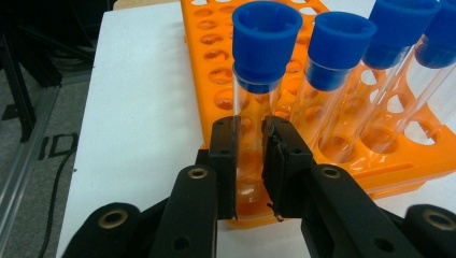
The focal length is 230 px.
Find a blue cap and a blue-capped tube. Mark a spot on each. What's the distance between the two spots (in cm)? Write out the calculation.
Blue cap: at (401, 17), depth ≈ 6.2 cm
Blue-capped tube: at (318, 97), depth ≈ 6.9 cm
Offset across the image ≈ 2.8 cm
Depth offset = 6.9 − 6.2 = 0.7 cm
Straight-line distance = √(offset across the image² + depth offset²) = √(2.8² + 0.7²) = 2.9 cm
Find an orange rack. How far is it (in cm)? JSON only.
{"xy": [392, 173], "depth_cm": 10.9}
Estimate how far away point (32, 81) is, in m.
1.21
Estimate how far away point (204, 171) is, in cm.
7.3
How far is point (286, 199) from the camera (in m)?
0.08
